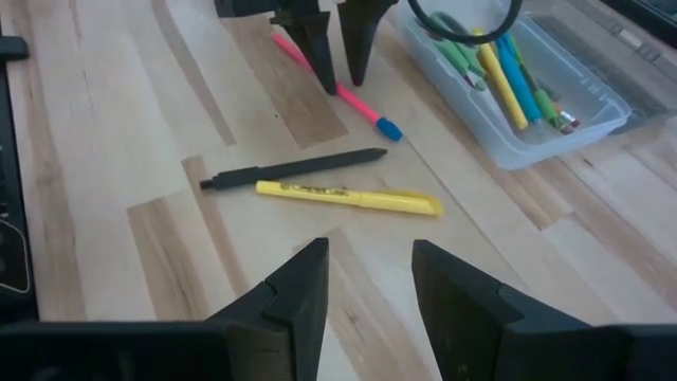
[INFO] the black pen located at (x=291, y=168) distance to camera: 10 inches
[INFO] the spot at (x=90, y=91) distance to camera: 11 inches
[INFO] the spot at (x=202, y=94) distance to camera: 12 inches
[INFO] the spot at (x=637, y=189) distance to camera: 12 inches
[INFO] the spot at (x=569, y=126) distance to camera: 13 inches
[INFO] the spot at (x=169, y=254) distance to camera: 9 inches
